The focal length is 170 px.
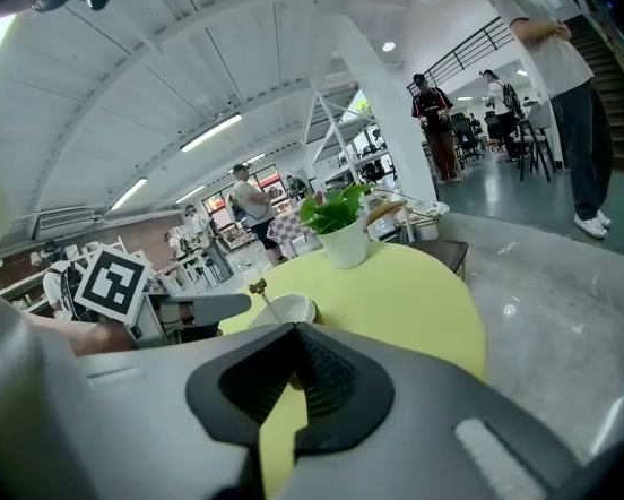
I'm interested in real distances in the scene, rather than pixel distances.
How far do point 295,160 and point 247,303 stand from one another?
5001 mm

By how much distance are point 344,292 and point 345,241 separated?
0.351 ft

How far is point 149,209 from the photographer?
369.5 centimetres

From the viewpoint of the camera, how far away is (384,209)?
2.934 ft

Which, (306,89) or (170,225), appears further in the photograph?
(170,225)

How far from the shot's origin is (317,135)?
2.687m

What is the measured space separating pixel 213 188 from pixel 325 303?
16.193ft

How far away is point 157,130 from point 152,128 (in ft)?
0.437

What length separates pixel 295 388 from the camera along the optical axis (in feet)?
0.571

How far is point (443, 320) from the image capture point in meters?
0.175

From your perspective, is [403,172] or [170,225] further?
[170,225]

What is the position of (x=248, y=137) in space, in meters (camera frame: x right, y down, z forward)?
(-1.587, -2.864, 3.627)

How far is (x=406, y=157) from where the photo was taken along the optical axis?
4.508 ft

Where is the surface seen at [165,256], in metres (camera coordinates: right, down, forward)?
(-4.375, 0.249, 4.085)

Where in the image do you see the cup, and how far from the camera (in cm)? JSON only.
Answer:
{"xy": [284, 310], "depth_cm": 24.2}

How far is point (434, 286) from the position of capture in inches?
8.96

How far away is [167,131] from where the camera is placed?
1.831 metres

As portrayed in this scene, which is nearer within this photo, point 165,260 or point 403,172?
point 403,172
